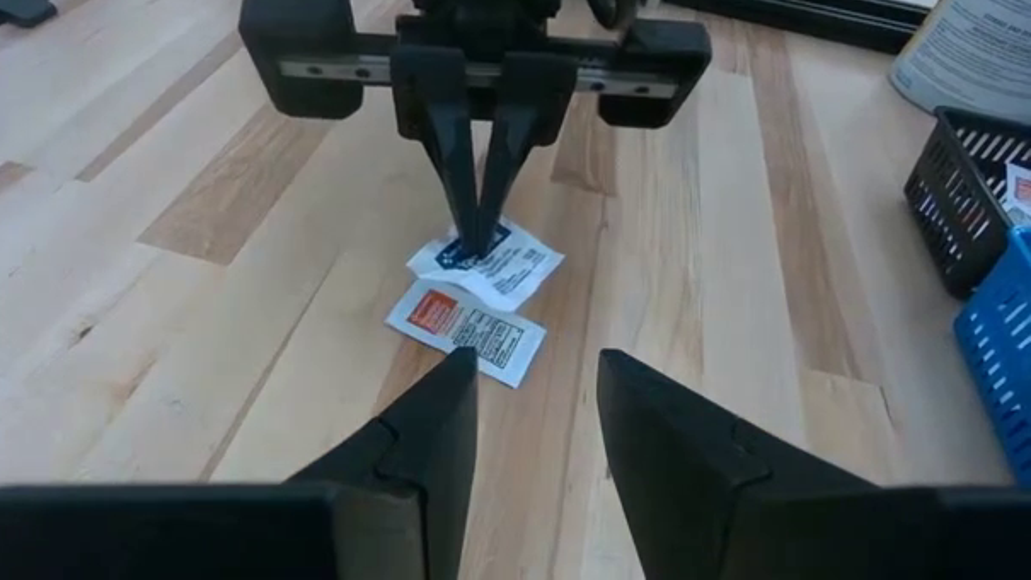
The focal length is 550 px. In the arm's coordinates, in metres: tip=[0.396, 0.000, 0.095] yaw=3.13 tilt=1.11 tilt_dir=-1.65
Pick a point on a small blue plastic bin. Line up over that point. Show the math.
Small blue plastic bin: at (994, 318)
Spot straight below the gripper: (476, 541)
Offset right in the image ~ 0.230 m
Offset up in the image ~ 0.093 m
Image right, in the arm's axes = (cos(yaw), sin(yaw)) = (cos(3.13), sin(3.13)) = (-1.000, 0.012)
Image up, in the arm's axes = (-sin(yaw), cos(yaw)) = (-0.012, -1.000)
Move = offset right * image right + offset up * image up = 0.230 * (-1.000, 0.012) + 0.093 * (-0.012, -1.000) = (-0.231, -0.090) m
Goal = tip + move = (0.396, 0.000) + (-0.231, -0.090) = (0.165, -0.090) m
Distance to move = sqrt((-0.231)**2 + (-0.090)**2) = 0.248 m
Lined up to begin with (within 0.02 m)? 0.248 >= 0.02, so no
